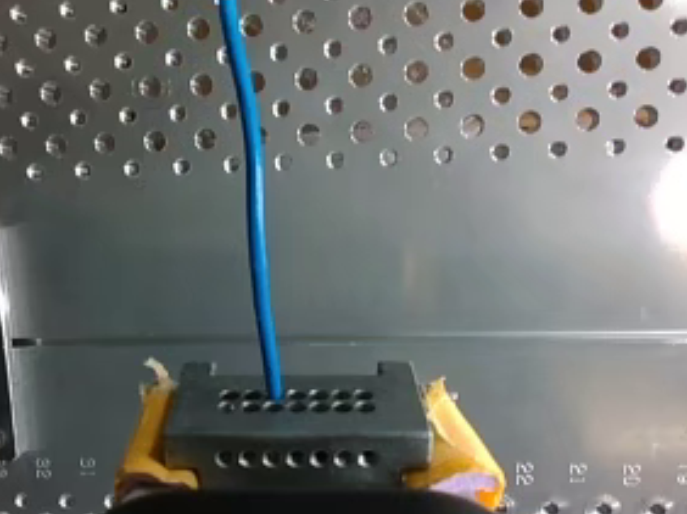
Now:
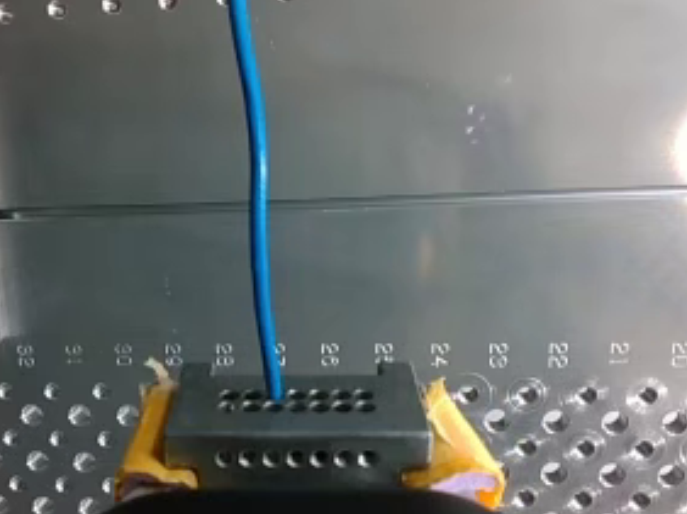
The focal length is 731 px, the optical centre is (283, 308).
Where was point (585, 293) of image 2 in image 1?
[545, 422]
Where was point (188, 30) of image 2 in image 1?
[198, 191]
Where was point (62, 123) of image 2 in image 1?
[84, 265]
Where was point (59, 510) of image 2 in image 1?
out of view
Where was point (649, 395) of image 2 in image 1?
[603, 512]
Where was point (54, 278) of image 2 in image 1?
[72, 400]
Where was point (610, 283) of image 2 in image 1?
[566, 414]
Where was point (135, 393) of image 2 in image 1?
hidden
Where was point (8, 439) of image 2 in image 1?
out of view
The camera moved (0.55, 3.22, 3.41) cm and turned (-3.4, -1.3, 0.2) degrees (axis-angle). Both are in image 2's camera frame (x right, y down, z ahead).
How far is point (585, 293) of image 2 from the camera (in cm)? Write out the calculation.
Same point in image 1: (545, 422)
Lens distortion: small
With the camera's turn undone = (545, 422) rotated by (3.4, 1.3, -0.2) degrees = (562, 378)
Shift in y = 378 - 293 = 85 px
Pixels from centre = 378 - 308 = 70 px
Depth = (focal length * move down - pixels from centre * move ahead) / shift = (731 * 3.22 - 70 * 3.41) / 85 = (2353.82 - 238.7) / 85 = 2115.12 / 85 = 24.9 cm
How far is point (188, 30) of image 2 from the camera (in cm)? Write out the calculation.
Same point in image 1: (198, 191)
Lens distortion: small
With the camera's turn undone = (198, 191) rotated by (3.4, 1.3, -0.2) degrees = (213, 147)
Shift in y = 147 - 30 = 117 px
Pixels from centre = 147 - 308 = -161 px
Depth = (focal length * move down - pixels from centre * move ahead) / shift = (731 * 3.22 - (-161) * 3.41) / 117 = (2353.82 - (-549.01)) / 117 = 2902.83 / 117 = 24.8 cm
